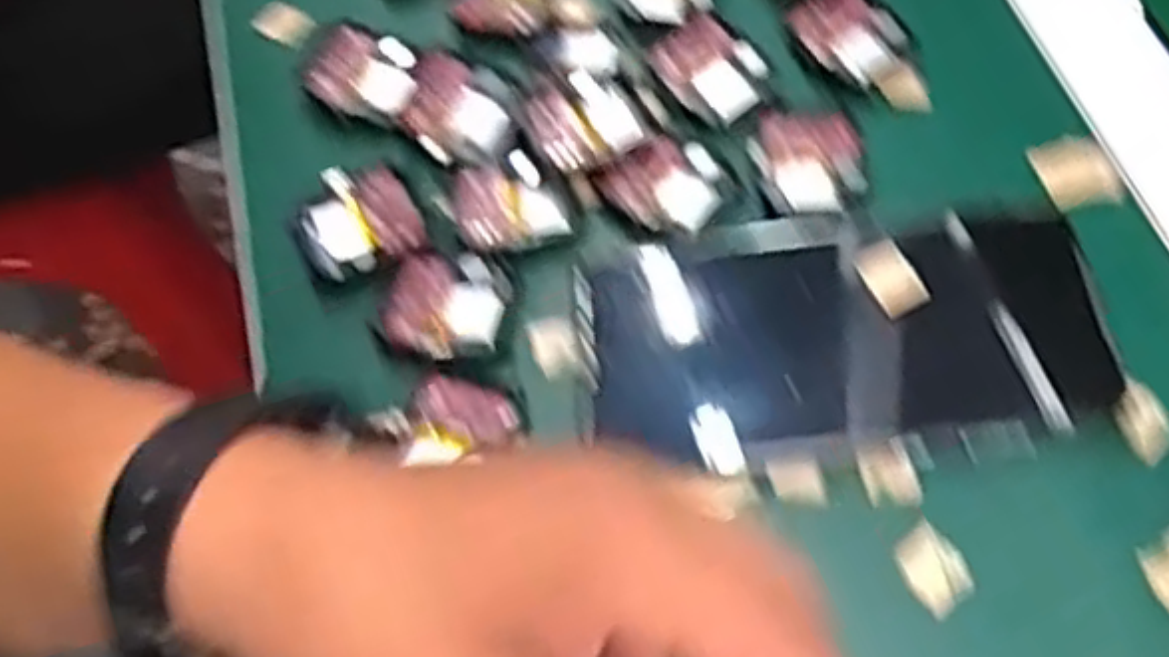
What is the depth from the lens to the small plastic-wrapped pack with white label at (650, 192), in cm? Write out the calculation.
Edges: (594, 189), (719, 189)
True span across the view ~ 4.3 cm
Apparent span = 719 - 594 = 125 px
Focal length ~ 1250 px
Depth = focal length * true span / apparent span = 1250 * 4.3 / 125 = 43.0 cm
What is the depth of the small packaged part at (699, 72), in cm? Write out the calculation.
Edges: (678, 26), (745, 117)
True span across the view ~ 4.2 cm
Apparent span = sqrt((745 - 678)**2 + (117 - 26)**2) = 113 px
Depth = focal length * true span / apparent span = 1250 * 4.2 / 113 = 46.5 cm
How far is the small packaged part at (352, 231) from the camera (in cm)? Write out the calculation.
Edges: (298, 246), (409, 188)
True span across the view ~ 4.4 cm
Apparent span = sqrt((409 - 298)**2 + (246 - 188)**2) = 125 px
Depth = focal length * true span / apparent span = 1250 * 4.4 / 125 = 44.0 cm
